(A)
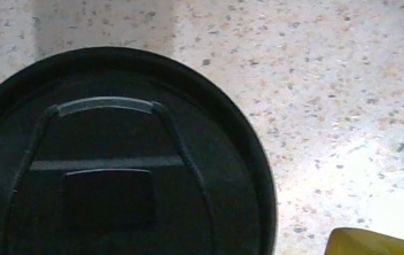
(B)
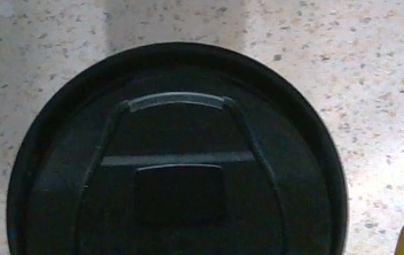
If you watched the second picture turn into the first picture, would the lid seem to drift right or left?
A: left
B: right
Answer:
A
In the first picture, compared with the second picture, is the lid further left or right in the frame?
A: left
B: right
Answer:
A
